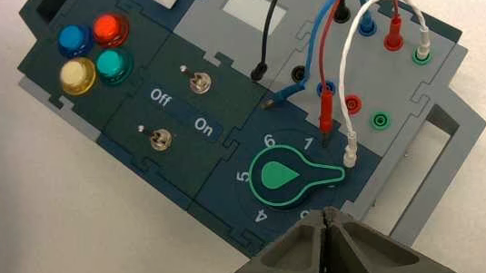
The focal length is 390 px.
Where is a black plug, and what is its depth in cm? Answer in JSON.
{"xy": [259, 71], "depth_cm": 27.2}
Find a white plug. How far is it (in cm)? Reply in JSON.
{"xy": [351, 155], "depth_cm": 24.2}
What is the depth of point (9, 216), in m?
0.410
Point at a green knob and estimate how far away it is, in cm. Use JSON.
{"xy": [282, 176], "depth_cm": 25.6}
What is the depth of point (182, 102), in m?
0.302
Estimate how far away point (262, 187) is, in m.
0.258
